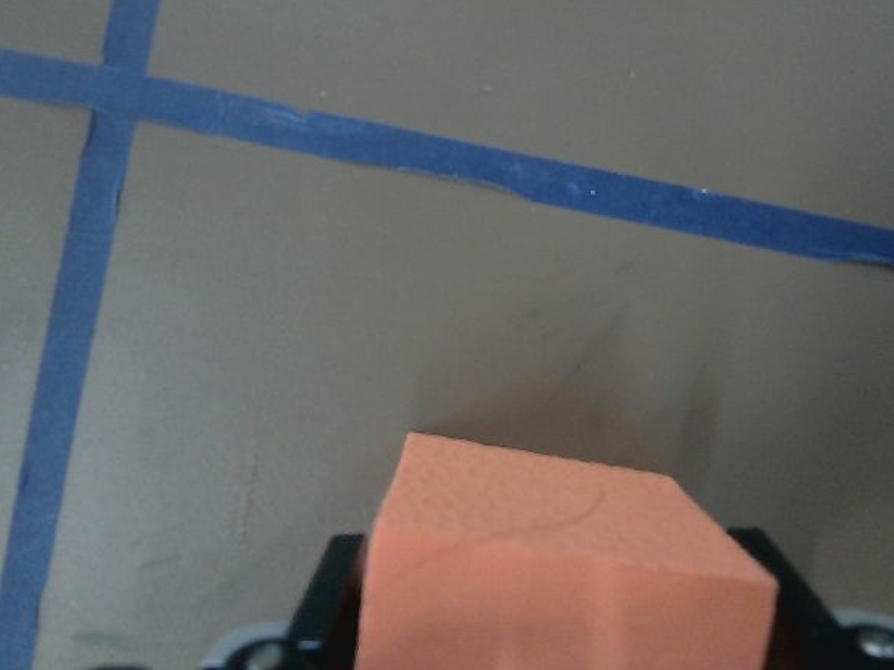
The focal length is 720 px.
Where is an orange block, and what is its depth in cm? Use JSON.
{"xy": [515, 560], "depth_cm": 10.4}
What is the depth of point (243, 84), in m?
0.16
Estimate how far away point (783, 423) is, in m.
0.16
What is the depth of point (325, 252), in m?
0.16
